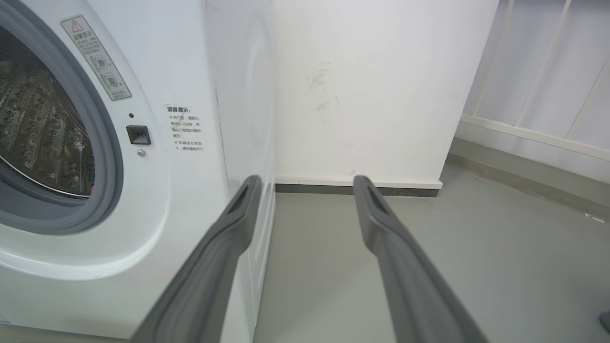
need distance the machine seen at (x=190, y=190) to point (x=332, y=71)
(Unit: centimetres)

Approximately 66.0cm.

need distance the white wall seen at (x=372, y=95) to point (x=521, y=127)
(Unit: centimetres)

Approximately 99.9cm.

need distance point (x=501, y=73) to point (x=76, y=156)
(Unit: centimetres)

Approximately 176.9cm.

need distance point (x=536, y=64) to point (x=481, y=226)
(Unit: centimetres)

Approximately 89.5cm.

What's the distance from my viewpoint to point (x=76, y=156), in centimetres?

Approximately 56.4cm.

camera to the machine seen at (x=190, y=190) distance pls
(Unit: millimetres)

Approximately 278mm.

